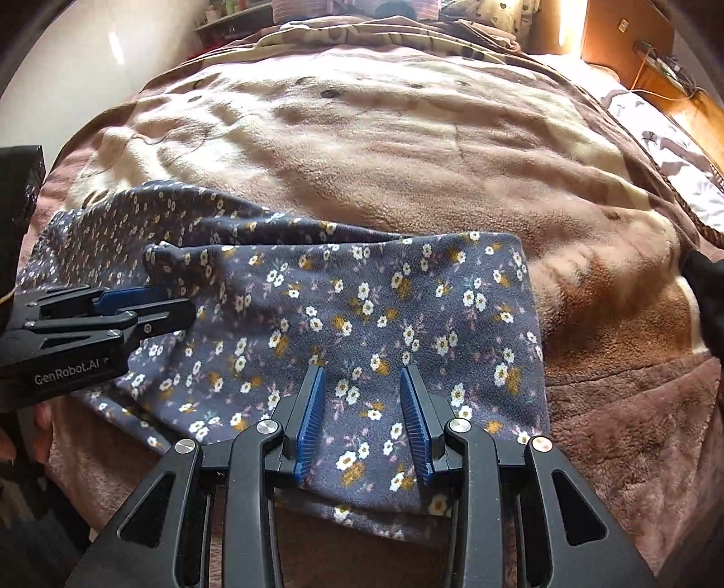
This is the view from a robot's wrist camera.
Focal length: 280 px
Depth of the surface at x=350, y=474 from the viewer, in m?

About 0.100 meters.

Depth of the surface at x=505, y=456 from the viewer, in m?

About 0.067 meters.

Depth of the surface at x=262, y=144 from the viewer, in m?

About 0.265 meters.

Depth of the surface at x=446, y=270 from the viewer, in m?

About 0.144 meters.

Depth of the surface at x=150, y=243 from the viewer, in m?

About 0.196 meters.

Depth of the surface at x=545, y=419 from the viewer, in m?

About 0.097 meters.

